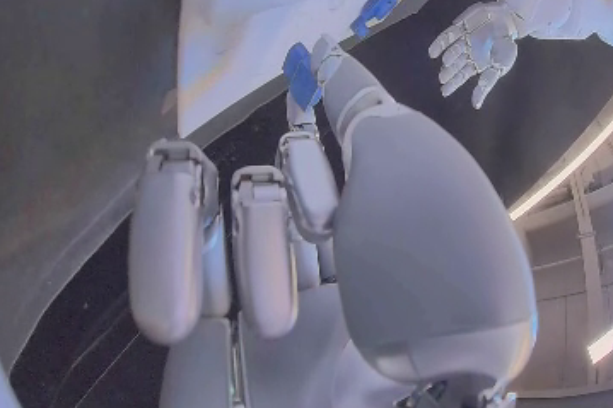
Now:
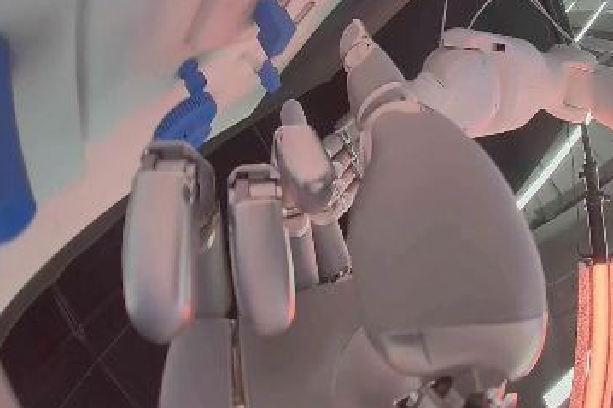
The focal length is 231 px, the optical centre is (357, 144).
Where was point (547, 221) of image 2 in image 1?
[603, 186]
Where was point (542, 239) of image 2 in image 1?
[596, 203]
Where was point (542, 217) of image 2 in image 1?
[598, 182]
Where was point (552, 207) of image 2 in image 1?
[609, 173]
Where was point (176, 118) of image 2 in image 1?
out of view
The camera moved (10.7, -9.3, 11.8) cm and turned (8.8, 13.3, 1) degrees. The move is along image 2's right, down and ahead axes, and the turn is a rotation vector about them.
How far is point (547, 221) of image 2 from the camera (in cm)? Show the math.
Same point in image 1: (603, 186)
Lens distortion: too large to triangulate
Depth by eye ≈ 231.6 cm
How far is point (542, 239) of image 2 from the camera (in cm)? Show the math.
Same point in image 1: (596, 203)
Lens distortion: too large to triangulate
Depth by eye ≈ 219.8 cm
